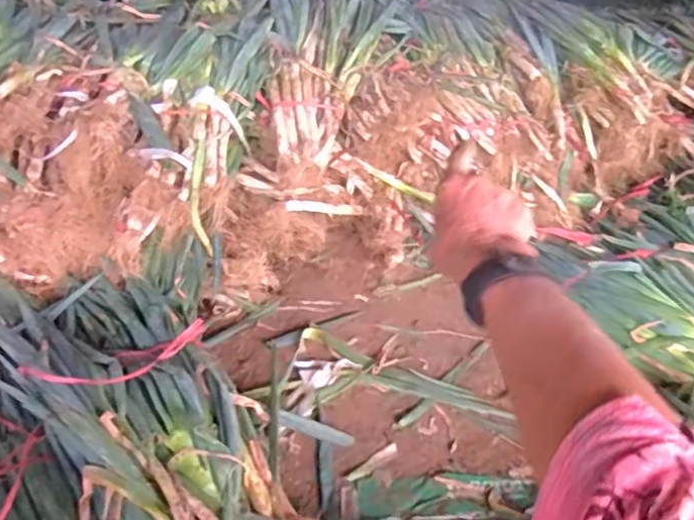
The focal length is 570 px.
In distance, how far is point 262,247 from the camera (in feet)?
4.588

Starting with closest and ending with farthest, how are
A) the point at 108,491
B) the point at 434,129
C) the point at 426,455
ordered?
the point at 108,491, the point at 426,455, the point at 434,129

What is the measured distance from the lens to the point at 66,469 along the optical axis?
899 mm

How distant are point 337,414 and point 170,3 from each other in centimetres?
125.9

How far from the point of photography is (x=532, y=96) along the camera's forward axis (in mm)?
1808

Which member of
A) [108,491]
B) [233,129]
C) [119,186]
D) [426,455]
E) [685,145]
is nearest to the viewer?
[108,491]

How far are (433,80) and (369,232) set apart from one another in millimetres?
565

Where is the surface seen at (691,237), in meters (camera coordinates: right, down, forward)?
(0.934, -0.061, 1.525)

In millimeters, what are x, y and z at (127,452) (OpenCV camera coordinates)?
(-340, 299, 904)

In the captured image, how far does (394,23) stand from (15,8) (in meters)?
1.088

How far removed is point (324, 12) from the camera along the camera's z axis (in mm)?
1611

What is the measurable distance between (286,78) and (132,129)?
1.359ft

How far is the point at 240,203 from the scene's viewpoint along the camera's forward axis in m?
1.447

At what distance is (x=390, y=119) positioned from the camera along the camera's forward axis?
156.2 cm

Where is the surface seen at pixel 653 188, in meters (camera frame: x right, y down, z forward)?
(0.963, -0.226, 1.768)

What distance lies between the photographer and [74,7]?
1.602m

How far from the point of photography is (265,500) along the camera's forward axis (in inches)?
36.91

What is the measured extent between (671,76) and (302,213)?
148.4 cm

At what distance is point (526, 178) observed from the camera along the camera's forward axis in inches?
66.91

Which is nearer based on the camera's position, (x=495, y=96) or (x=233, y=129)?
(x=233, y=129)

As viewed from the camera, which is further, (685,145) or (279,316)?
(685,145)

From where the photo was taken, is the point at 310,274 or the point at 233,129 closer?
the point at 233,129

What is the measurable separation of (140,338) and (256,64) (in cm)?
78.0
